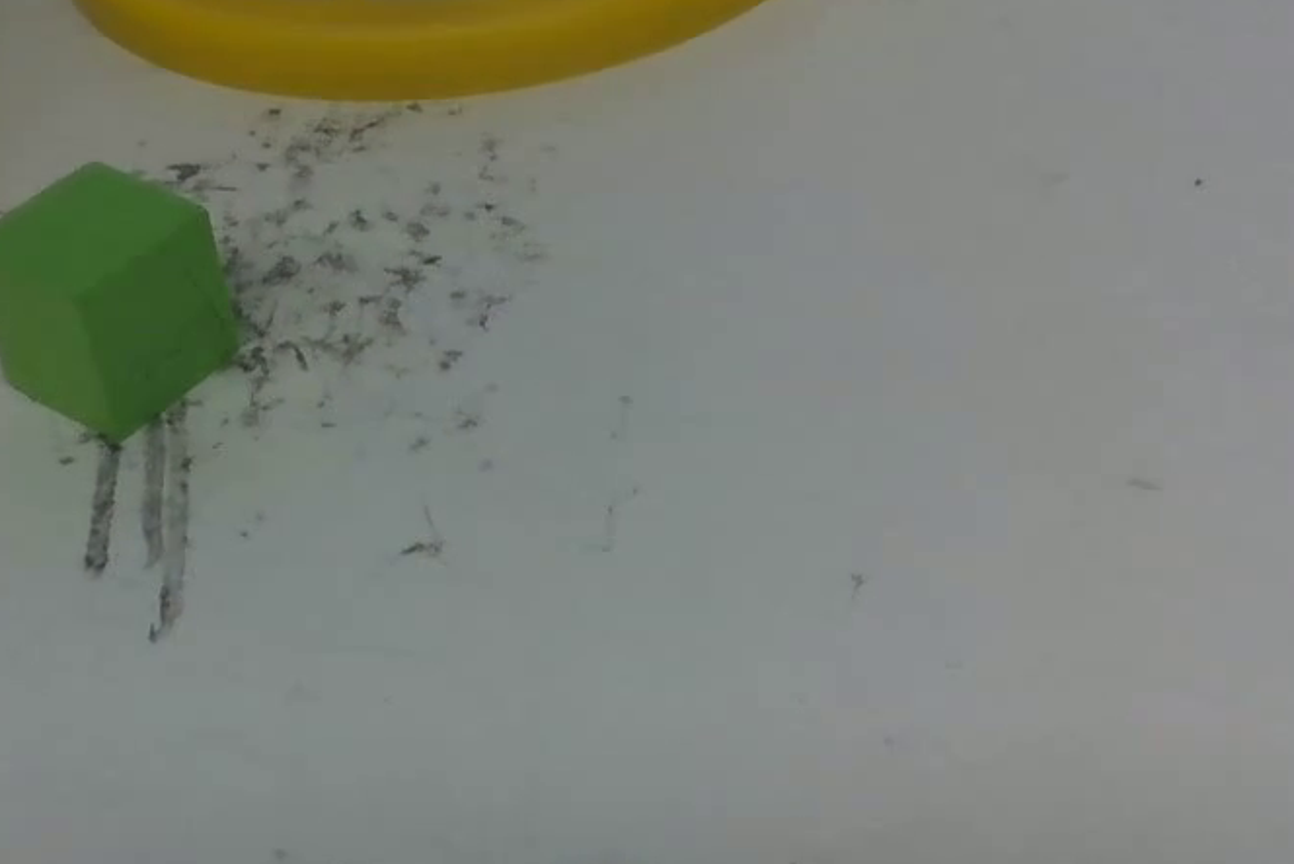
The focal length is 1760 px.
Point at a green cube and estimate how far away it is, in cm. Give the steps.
Pixel: (96, 264)
Edges: (41, 192), (174, 403)
Size in the image = sqrt((174 - 41)^2 + (403 - 192)^2) = 249 px
Real size: about 4.7 cm
Depth = focal length * real size / size in the image = 1760 * 4.7 / 249 = 33.2 cm
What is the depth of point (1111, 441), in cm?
30.2
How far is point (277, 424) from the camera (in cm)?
33.2
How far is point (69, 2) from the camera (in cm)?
47.1
